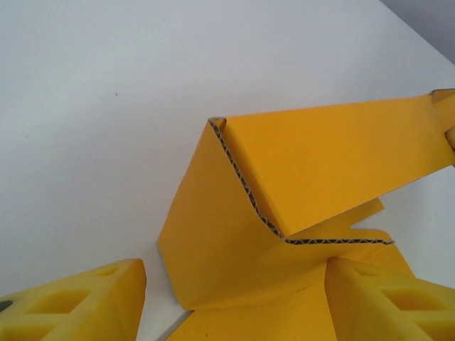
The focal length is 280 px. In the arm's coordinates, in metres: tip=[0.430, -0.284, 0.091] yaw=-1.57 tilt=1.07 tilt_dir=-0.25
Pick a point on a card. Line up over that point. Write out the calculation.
Card: at (242, 284)
Spot straight below the gripper: (231, 273)
Error right in the picture ≈ 0.010 m
Error up in the picture ≈ 0.000 m
Picture right, in the arm's axes = (cos(yaw), sin(yaw)) = (cos(-1.57), sin(-1.57)) = (0.001, -1.000)
Picture up, in the arm's axes = (-sin(yaw), cos(yaw)) = (1.000, 0.001)
Move = error right * picture right + error up * picture up = 0.010 * (0.001, -1.000) + 0.000 * (1.000, 0.001) = (0.000, -0.010) m
New position = tip + move = (0.430, -0.284) + (0.000, -0.010) = (0.430, -0.294) m
Length of the move = sqrt(0.000^2 + (-0.010)^2) = 0.010 m
Lined up before the move (within 0.02 m)? 0.010 < 0.02, so yes
